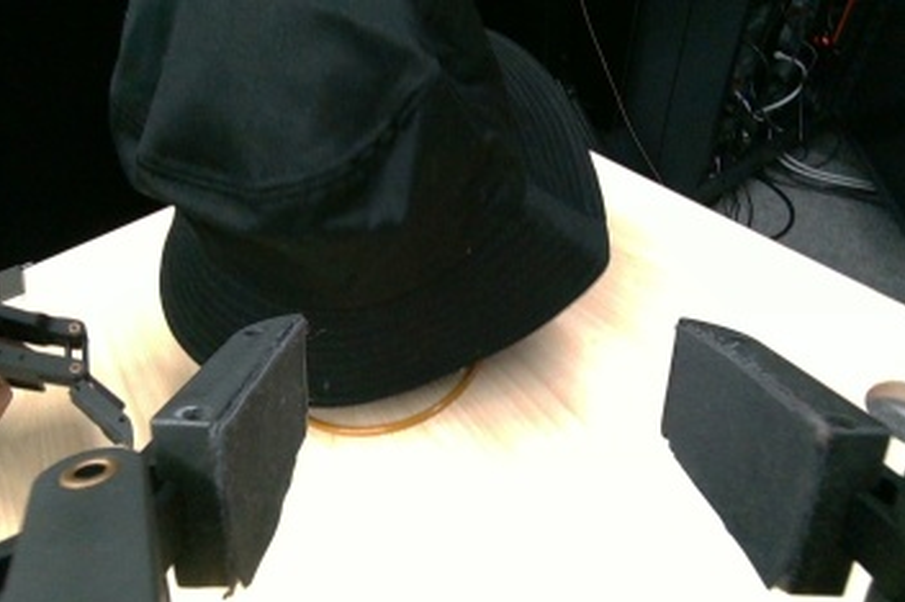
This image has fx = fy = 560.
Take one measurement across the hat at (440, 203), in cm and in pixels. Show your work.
Real span ≈ 21.4 cm
Endpoints: (163, 203), (595, 203)
Span in the image = 595 − 163 = 432 px
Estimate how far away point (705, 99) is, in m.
1.27
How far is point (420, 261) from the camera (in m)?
0.26
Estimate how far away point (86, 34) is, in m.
0.94
